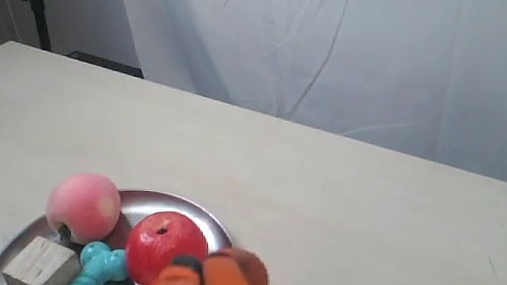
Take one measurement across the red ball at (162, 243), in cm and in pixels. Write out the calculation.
Actual span: about 7.4 cm
Opposite edges: (127, 265), (196, 224)
Span in the image = sqrt((196 - 127)^2 + (265 - 224)^2) = 80 px
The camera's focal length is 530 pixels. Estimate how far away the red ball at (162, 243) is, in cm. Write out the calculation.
Depth = focal length * actual span / span in the image = 530 * 7.4 / 80 = 49.0 cm
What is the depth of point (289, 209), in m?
0.607
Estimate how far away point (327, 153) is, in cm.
68.7
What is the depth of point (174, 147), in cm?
73.1
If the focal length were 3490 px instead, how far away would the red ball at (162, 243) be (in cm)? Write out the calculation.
Depth = focal length * actual span / span in the image = 3490 * 7.4 / 80 = 322.8 cm
